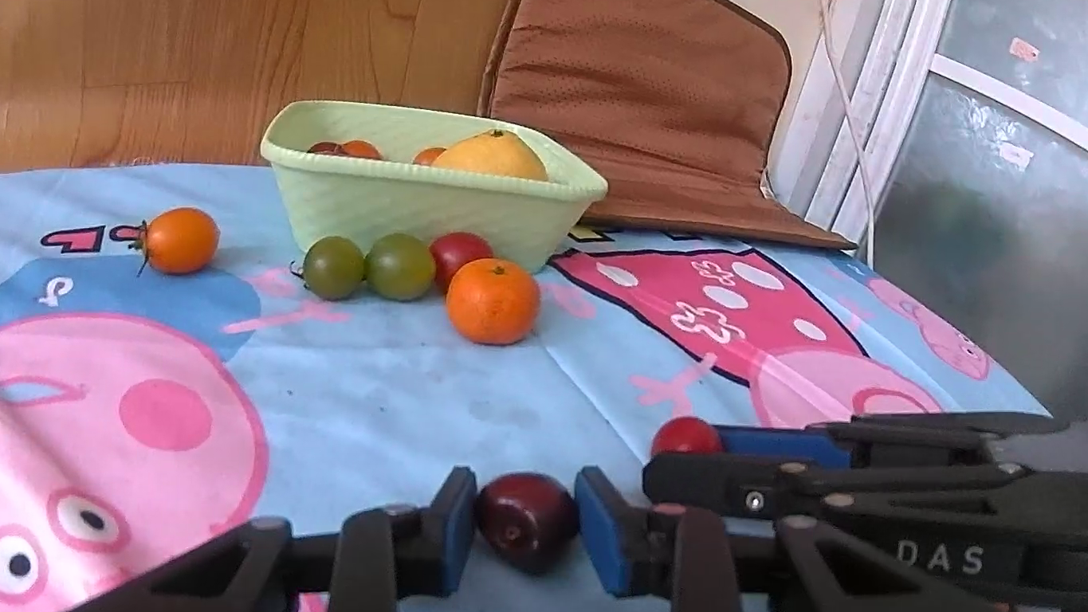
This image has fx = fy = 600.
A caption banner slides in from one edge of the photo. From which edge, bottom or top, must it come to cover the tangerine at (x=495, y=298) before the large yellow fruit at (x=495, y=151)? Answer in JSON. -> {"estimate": "bottom"}
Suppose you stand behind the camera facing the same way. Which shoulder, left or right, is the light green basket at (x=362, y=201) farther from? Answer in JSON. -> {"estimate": "right"}
